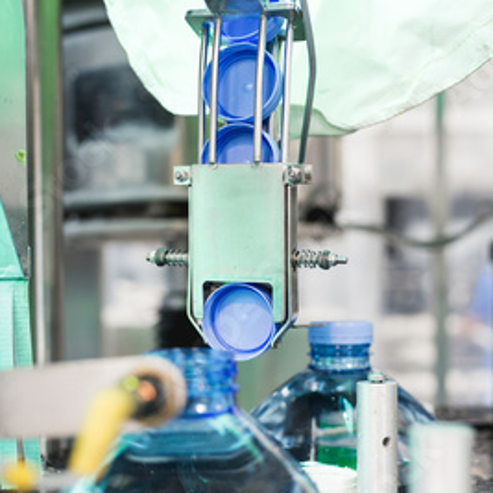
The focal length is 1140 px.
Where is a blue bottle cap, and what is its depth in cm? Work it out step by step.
Location: (244, 84)
Endpoints: (240, 43), (246, 120)
Size in the image = sqrt((246 - 240)**2 + (120 - 43)**2) = 77 px
Physical size ~ 4.6 cm
Distance from the camera = focal length * physical size / size in the image = 1140 * 4.6 / 77 = 68.1 cm
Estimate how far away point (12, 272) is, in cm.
71.4
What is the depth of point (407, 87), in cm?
80.0
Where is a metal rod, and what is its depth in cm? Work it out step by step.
Location: (259, 87)
Endpoints: (255, 163), (263, 12)
Size in the image = sqrt((263 - 255)**2 + (163 - 12)**2) = 151 px
Physical size ~ 8.8 cm
Distance from the camera = focal length * physical size / size in the image = 1140 * 8.8 / 151 = 66.4 cm
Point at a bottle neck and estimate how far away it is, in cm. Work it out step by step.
Location: (205, 381)
Endpoints: (187, 349), (222, 412)
Size in the image = sqrt((222 - 187)**2 + (412 - 349)**2) = 72 px
Physical size ~ 3.6 cm
Distance from the camera = focal length * physical size / size in the image = 1140 * 3.6 / 72 = 57.0 cm
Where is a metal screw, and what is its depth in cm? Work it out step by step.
Location: (316, 259)
Endpoints: (294, 259), (346, 261)
Size in the image = sqrt((346 - 294)**2 + (261 - 259)**2) = 52 px
Physical size ~ 3.1 cm
Distance from the camera = focal length * physical size / size in the image = 1140 * 3.1 / 52 = 68.0 cm
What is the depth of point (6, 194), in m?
0.73
